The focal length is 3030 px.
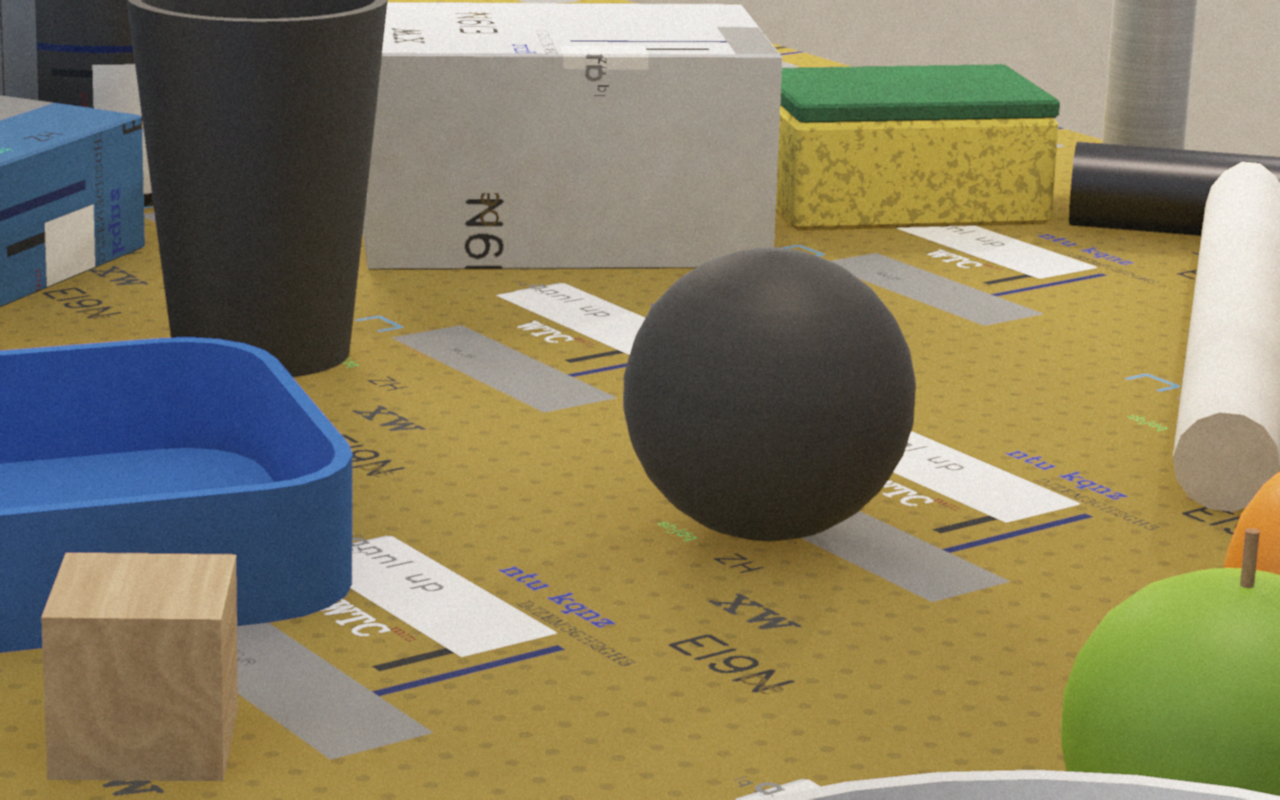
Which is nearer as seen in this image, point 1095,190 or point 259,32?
point 259,32

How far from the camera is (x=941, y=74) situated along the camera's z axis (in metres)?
0.992

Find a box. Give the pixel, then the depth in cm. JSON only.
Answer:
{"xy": [571, 137], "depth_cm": 89.4}

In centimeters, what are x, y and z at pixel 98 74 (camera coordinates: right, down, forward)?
(-16.7, -10.1, 93.8)

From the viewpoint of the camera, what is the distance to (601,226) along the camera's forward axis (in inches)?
35.58

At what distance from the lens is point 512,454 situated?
74.8 cm

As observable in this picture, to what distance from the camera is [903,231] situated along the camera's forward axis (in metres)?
0.961

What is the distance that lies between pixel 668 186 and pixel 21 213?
0.621 feet

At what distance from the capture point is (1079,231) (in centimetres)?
96.7

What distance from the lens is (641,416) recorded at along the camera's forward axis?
67.6 centimetres

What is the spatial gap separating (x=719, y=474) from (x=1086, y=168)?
331 millimetres

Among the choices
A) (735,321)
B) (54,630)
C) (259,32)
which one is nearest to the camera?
(54,630)

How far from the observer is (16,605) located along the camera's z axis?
24.41 inches

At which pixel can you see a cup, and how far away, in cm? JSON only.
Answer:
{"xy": [260, 165], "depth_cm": 77.4}

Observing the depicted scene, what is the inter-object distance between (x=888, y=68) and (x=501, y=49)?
16.4cm

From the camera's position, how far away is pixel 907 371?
679mm

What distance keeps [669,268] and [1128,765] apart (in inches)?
16.37

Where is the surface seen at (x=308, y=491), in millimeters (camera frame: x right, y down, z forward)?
(-70, 19, 637)

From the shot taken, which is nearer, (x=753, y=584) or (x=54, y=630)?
(x=54, y=630)
